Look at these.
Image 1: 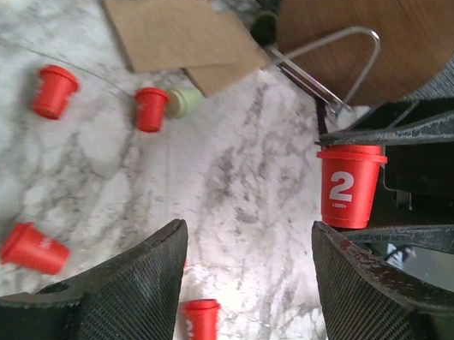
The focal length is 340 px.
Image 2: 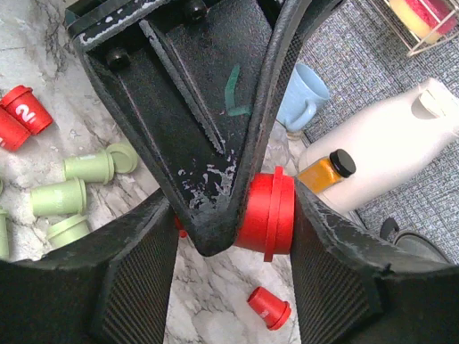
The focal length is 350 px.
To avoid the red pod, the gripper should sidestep right.
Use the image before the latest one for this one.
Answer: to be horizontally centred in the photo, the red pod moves left.
